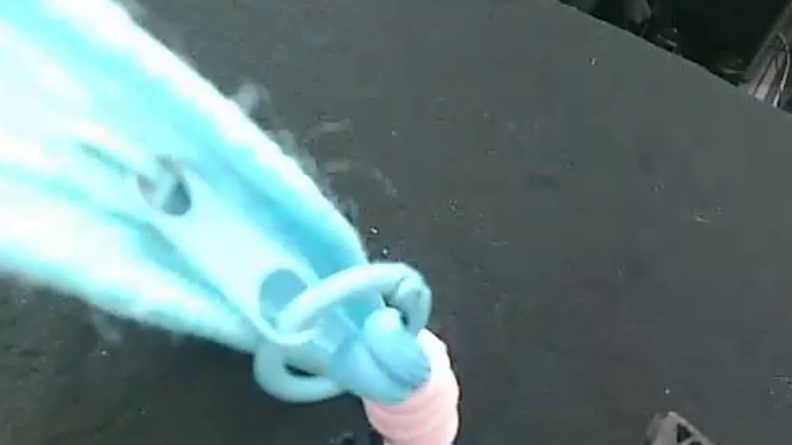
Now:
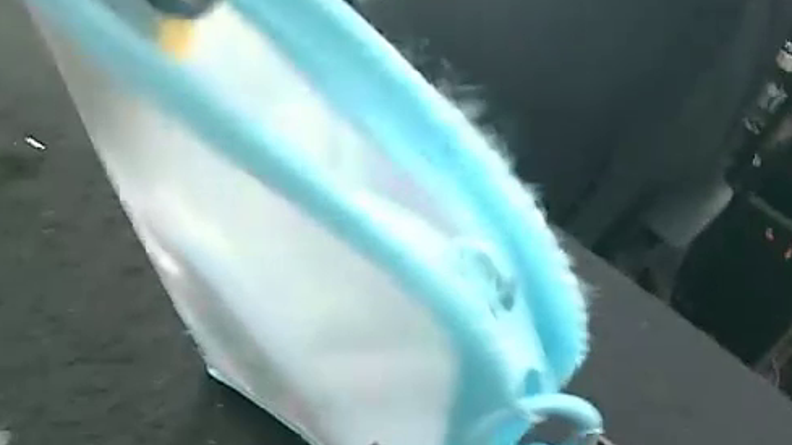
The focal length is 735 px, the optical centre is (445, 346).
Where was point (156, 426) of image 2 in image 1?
[31, 354]
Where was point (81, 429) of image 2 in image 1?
out of view
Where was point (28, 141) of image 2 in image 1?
out of view
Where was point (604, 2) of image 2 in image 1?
out of view
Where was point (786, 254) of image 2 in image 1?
out of view
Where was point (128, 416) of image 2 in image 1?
out of view
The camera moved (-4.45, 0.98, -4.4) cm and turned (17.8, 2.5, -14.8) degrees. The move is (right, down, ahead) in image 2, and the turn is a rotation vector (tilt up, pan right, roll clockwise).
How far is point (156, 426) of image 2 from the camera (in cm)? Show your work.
Match in image 1: (31, 354)
Lens distortion: small
Corrected for the turn = (31, 354) rotated by (-17.8, -2.5, 14.8) degrees = (-43, 471)
Disparity in x = -43 − 156 = -199 px
Pixels from centre = -43 − 445 = -488 px
Depth = (focal length × move right − pixels from centre × move ahead) / disparity = (735 × (-4.45) − (-488) × (-4.4)) / (-199) = (-3270.75 − 2147.2) / (-199) = -5417.95 / (-199) = 27.2 cm
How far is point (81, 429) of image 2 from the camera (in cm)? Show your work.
Match in image 1: out of view, so can't triangulate
Depth by eye ≈ 26.2 cm
